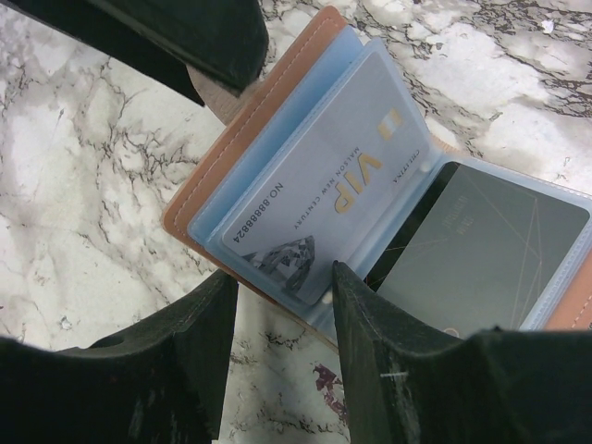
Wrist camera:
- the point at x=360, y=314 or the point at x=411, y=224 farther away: the point at x=411, y=224
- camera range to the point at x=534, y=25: 18 cm
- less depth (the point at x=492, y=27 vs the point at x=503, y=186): the point at x=503, y=186
